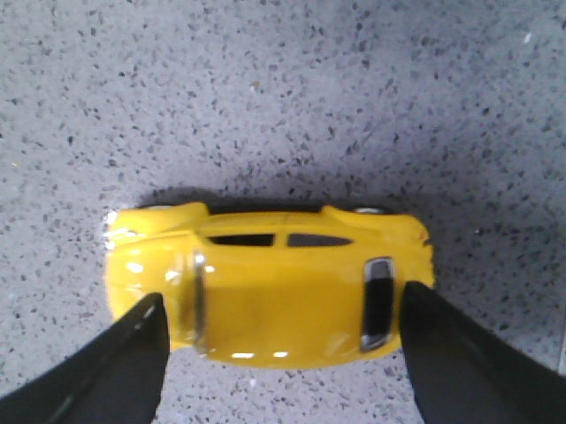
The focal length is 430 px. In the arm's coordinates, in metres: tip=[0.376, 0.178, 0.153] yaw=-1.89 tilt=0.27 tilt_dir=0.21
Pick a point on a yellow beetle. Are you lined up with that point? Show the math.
Yellow beetle: pixel (263, 289)
Spot straight below the gripper: (291, 321)
Gap right in the image ≈ -0.007 m
Gap up in the image ≈ 0.009 m
Image right, in the arm's axes = (cos(yaw), sin(yaw)) = (cos(-1.89), sin(-1.89)) = (-0.314, -0.949)
Image up, in the arm's axes = (-sin(yaw), cos(yaw)) = (0.949, -0.314)
Move = gap right * image right + gap up * image up = -0.007 * (-0.314, -0.949) + 0.009 * (0.949, -0.314) = (0.011, 0.004) m
Target = tip + move = (0.376, 0.178) + (0.011, 0.004) = (0.387, 0.182) m
Length of the move = sqrt(0.011^2 + 0.004^2) = 0.012 m
Lined up (within 0.02 m)? 0.012 < 0.02, so yes
